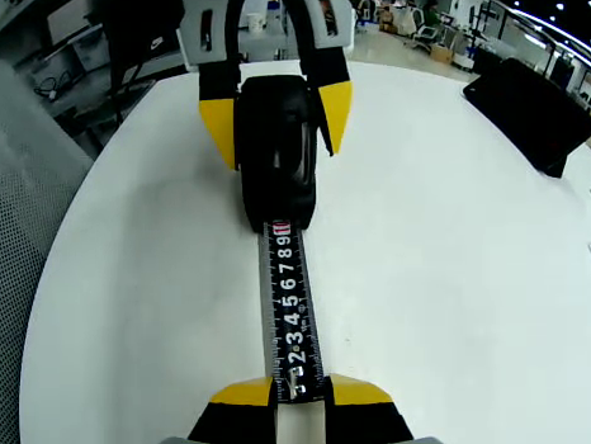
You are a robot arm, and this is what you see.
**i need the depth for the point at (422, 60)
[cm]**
approximately 323.5 cm

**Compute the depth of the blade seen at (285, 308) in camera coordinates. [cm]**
approximately 13.2 cm

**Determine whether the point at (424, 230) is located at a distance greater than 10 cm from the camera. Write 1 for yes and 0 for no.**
1

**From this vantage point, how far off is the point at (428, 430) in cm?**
approximately 9.5 cm

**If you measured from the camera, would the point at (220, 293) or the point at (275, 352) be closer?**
the point at (275, 352)

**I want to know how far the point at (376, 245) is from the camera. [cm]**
approximately 17.0 cm

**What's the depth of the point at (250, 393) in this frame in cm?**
approximately 7.8 cm

